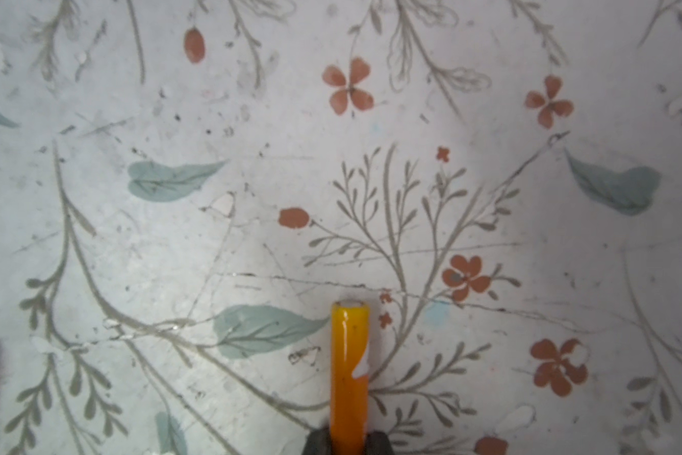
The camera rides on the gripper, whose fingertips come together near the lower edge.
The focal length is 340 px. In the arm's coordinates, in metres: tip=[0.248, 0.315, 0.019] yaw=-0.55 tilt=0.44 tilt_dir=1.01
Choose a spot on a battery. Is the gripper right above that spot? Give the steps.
Battery: pixel (349, 371)
Where the gripper would land: (344, 451)
Error right in the picture ≈ 0.001 m
Error up in the picture ≈ 0.023 m
Picture right, in the arm's axes = (cos(yaw), sin(yaw)) = (cos(-0.55), sin(-0.55)) = (0.853, -0.523)
Picture up, in the arm's axes = (-sin(yaw), cos(yaw)) = (0.523, 0.853)
Move = error right × picture right + error up × picture up = 0.001 × (0.853, -0.523) + 0.023 × (0.523, 0.853) = (0.013, 0.019) m
Goal = tip + move = (0.248, 0.315) + (0.013, 0.019) = (0.261, 0.334) m
Distance to move = √(0.013² + 0.019²) = 0.023 m
Lined up (within 0.02 m)? 0.023 ≥ 0.02, so no
